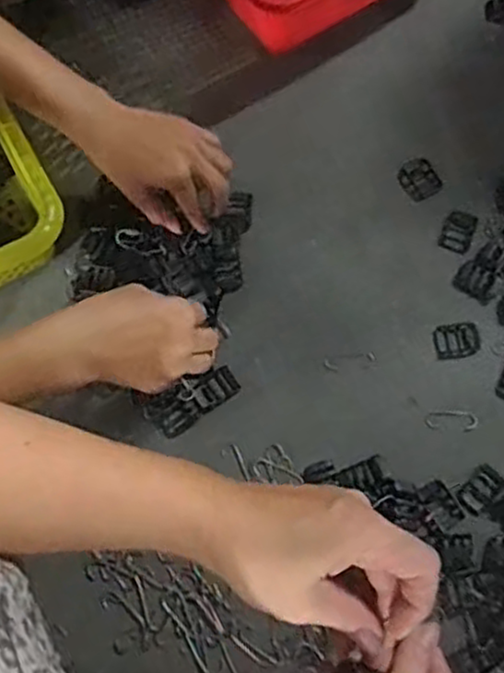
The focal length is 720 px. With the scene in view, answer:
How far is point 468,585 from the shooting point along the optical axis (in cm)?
57.4

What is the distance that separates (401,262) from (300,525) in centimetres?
35.4

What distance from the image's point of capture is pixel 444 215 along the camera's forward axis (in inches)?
25.90

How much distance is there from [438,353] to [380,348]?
50 mm

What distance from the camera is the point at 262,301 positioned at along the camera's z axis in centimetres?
64.7

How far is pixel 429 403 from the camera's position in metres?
0.613

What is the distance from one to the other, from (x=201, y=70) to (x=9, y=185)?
0.710 ft

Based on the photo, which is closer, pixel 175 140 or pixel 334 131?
pixel 175 140

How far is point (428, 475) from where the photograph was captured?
23.52 inches

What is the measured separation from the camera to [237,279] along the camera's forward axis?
0.653 m

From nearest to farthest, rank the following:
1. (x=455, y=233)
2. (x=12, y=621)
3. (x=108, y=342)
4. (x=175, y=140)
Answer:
1. (x=12, y=621)
2. (x=108, y=342)
3. (x=175, y=140)
4. (x=455, y=233)

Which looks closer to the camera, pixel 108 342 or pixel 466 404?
pixel 108 342

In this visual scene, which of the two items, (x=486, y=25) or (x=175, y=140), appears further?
(x=486, y=25)

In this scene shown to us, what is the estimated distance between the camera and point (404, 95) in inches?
27.14

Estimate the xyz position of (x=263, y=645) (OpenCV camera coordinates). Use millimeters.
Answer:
(10, 236, 571)

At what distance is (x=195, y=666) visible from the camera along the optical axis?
1.868 ft

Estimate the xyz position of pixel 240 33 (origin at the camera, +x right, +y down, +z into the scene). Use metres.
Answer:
(-0.011, -0.299, 0.700)

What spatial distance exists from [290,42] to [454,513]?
0.462 metres

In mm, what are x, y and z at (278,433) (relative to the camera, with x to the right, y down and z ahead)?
(22, 80, 607)

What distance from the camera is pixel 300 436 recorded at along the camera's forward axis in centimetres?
60.5

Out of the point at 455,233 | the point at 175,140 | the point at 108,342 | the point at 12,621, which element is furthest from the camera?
the point at 455,233

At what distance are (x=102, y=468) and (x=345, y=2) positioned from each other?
527mm

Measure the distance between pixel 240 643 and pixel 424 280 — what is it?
0.337 meters
